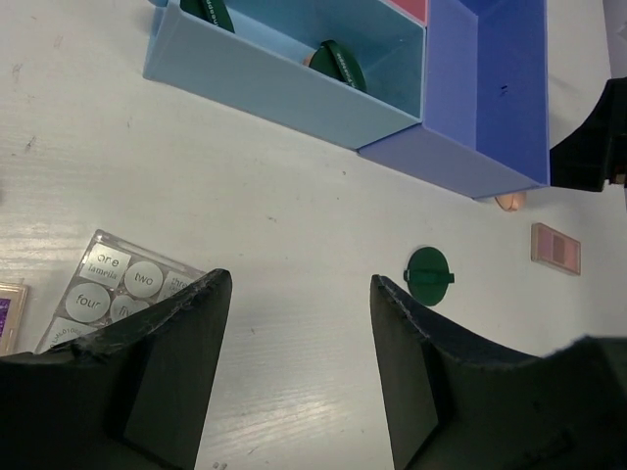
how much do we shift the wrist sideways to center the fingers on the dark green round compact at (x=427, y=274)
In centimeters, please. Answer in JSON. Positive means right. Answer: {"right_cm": 10.7}
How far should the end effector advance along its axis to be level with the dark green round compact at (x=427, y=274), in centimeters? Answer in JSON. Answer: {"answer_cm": 11.2}
